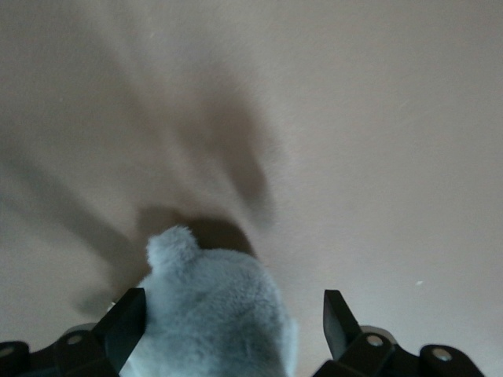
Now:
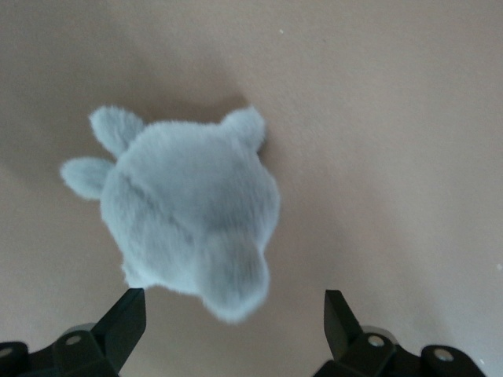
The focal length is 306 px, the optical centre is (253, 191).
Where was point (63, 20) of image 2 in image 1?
out of view
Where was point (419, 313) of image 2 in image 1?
hidden
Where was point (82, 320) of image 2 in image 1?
out of view
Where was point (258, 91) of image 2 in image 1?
[178, 54]
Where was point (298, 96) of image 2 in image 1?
[234, 72]
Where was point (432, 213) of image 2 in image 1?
[369, 229]
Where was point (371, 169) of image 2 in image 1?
[313, 176]
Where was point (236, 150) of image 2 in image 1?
moved
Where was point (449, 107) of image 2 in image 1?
[406, 115]
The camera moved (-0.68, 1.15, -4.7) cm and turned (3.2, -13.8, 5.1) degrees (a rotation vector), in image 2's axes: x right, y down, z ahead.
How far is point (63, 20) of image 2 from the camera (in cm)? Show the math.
Match in image 1: out of view, so can't triangulate
Depth: about 14.9 cm
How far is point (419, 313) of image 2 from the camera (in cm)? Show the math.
Match in image 1: hidden, so can't triangulate
Depth: about 27.3 cm
